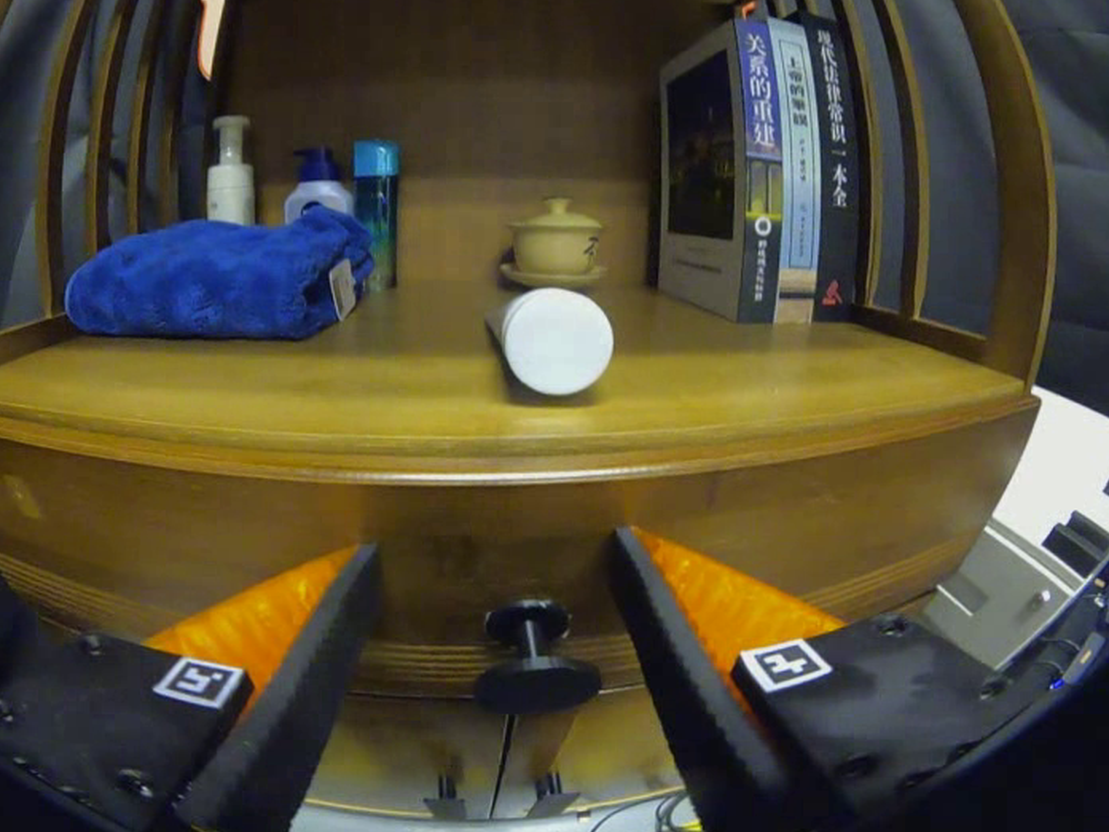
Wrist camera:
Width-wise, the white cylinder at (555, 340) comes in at 41 millimeters.
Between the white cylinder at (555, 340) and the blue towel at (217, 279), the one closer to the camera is the white cylinder.
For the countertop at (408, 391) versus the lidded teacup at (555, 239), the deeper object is the lidded teacup.
